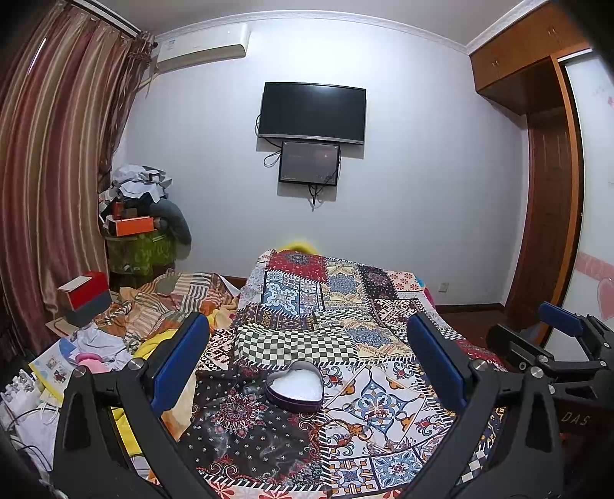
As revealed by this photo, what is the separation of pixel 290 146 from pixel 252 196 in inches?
17.87

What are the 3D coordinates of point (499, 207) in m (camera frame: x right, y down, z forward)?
(1.746, -0.367, 1.610)

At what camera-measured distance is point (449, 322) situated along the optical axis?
168.7cm

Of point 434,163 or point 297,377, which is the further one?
point 434,163

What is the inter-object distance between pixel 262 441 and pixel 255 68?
2060mm

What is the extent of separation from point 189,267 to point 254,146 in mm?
1102

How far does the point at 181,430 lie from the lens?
0.268 m

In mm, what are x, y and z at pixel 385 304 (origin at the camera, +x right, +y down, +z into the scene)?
(292, 217, 839)

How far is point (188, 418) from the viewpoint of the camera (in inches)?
11.30

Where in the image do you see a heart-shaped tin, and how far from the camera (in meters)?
[294,387], 0.351 meters

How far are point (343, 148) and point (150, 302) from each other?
1499 mm

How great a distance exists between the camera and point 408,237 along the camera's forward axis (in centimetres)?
169.9

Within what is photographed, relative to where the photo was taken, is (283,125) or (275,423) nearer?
(275,423)

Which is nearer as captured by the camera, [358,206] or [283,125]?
[283,125]

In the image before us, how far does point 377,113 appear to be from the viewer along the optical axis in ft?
4.871

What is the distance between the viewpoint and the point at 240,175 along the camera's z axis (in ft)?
5.294

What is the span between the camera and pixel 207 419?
265mm

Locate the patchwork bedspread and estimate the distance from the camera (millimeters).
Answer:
(345, 299), 828 millimeters

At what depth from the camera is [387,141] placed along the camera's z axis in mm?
1533
